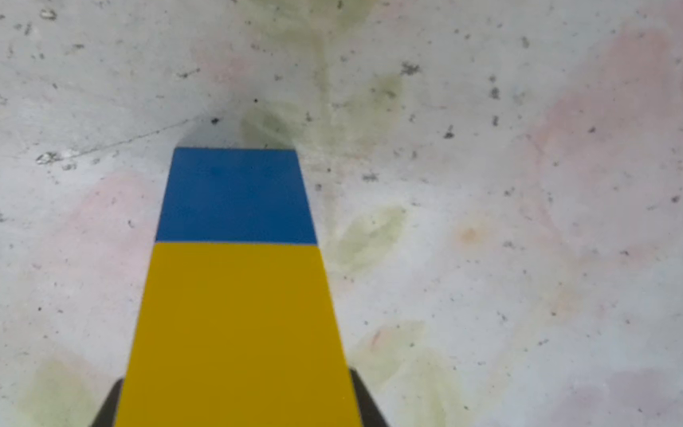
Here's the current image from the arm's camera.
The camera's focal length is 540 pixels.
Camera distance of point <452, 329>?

177 millimeters

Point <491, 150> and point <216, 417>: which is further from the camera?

point <491, 150>

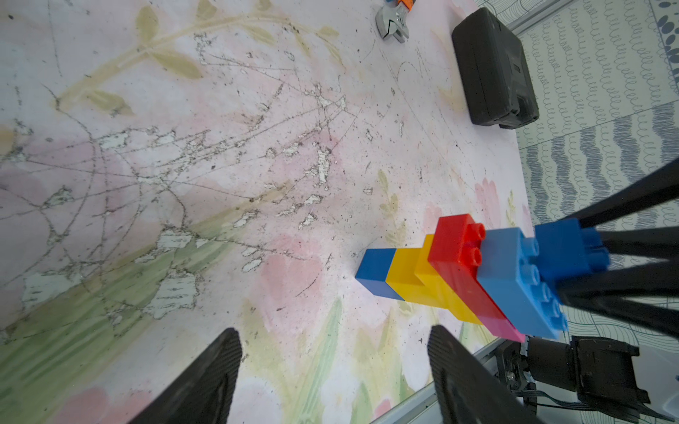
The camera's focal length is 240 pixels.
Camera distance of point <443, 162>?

372 millimeters

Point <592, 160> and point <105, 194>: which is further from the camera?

point <592, 160>

